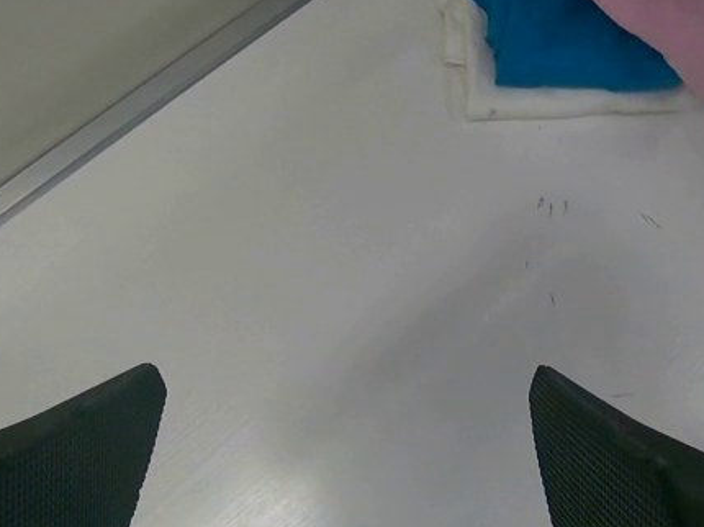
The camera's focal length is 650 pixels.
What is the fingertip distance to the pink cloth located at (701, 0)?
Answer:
I'd put it at 45.0 cm.
